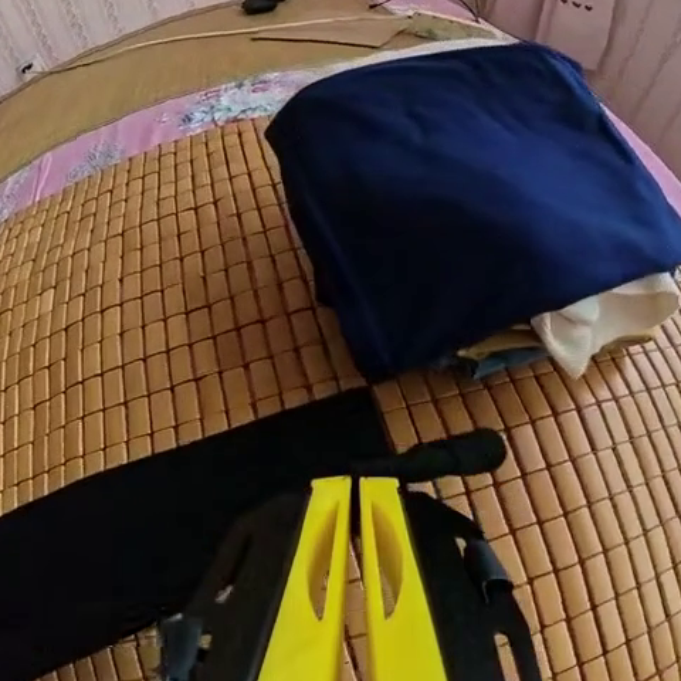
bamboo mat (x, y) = <95, 283>
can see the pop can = False.
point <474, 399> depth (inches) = 11.2
